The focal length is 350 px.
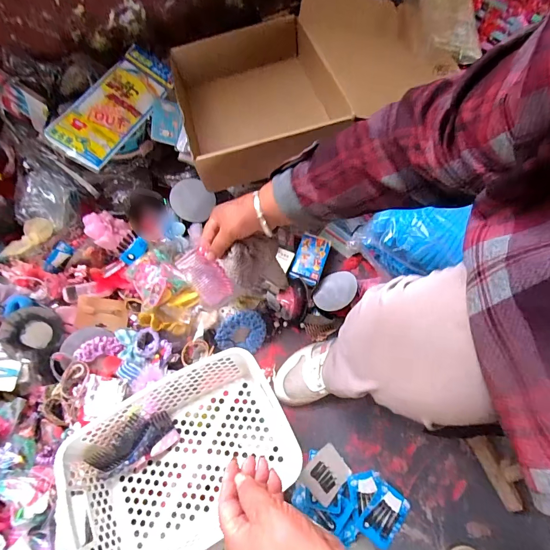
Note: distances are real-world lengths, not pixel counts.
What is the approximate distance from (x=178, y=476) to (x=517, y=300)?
0.523m

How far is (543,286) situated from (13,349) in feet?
2.398

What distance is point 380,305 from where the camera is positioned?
0.963 feet

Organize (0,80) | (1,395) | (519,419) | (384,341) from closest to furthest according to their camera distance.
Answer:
(519,419), (384,341), (1,395), (0,80)

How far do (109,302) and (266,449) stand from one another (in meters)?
0.406

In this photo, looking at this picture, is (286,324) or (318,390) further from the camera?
(286,324)

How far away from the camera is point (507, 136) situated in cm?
20.7

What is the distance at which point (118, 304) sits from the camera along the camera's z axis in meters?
0.688

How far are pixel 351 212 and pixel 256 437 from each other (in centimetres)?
36.8

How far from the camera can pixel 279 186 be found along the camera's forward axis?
431 millimetres

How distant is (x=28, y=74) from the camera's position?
82.8 cm

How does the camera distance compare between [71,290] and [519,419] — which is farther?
[71,290]

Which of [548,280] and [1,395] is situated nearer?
[548,280]

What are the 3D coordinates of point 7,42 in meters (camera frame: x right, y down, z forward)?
(-0.606, -0.527, 0.786)

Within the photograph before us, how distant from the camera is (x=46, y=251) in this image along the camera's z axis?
2.256 ft

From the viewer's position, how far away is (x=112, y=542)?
1.547 ft

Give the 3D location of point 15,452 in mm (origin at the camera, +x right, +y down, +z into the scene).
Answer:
(-416, 285, 558)

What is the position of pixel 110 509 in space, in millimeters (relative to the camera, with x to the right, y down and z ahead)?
(-235, 334, 495)

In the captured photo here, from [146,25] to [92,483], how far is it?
1025 millimetres

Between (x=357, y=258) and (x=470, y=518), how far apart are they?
508 mm

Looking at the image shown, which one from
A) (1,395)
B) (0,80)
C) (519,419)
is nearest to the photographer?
(519,419)

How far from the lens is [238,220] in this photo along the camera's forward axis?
1.532 feet

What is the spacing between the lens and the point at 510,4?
0.805 meters
